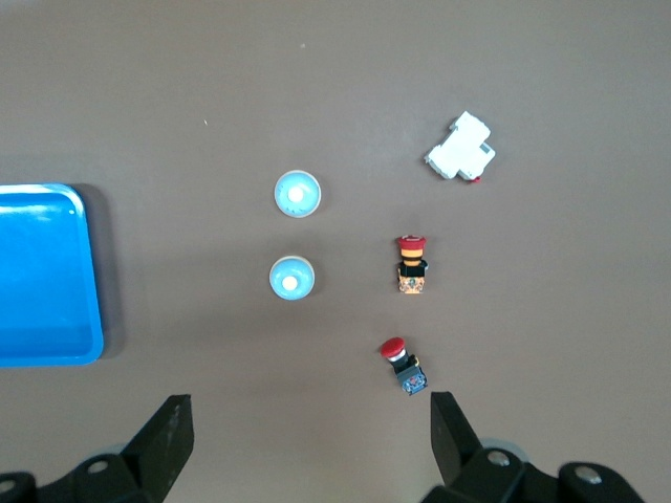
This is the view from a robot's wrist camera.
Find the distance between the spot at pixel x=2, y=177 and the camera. Maybe 579 mm.
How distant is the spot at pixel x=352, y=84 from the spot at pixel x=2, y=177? Straight line: 518 mm.
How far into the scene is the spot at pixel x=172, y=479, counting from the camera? 129 mm from the camera.
